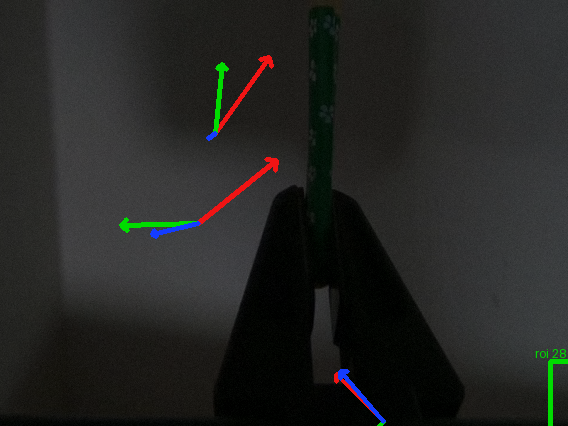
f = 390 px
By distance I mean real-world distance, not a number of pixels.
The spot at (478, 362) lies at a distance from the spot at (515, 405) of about 3.8 cm.
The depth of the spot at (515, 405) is 20.0 cm.
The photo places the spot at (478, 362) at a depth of 18.9 cm.
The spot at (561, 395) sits 19.7 cm from the camera.
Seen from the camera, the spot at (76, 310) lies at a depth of 18.7 cm.
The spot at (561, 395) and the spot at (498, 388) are 3.5 cm apart.
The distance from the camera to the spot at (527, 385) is 19.4 cm.
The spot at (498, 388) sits 19.4 cm from the camera.
